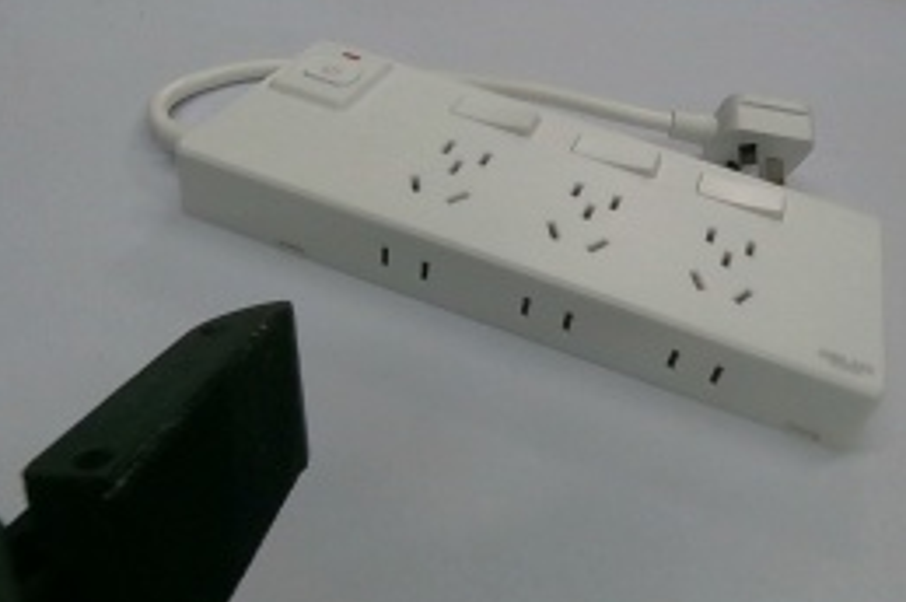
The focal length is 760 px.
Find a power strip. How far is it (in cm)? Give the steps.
Position in the image: (648, 260)
Edge pixels: (219, 113), (880, 341)
Apparent size = √((880 − 219)² + (341 − 113)²) = 699 px
Physical size ≈ 21.2 cm
Distance = focal length × physical size / apparent size = 760 × 21.2 / 699 = 23.1 cm
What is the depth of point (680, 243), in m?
0.232
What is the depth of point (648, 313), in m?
0.208
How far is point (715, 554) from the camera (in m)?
0.184
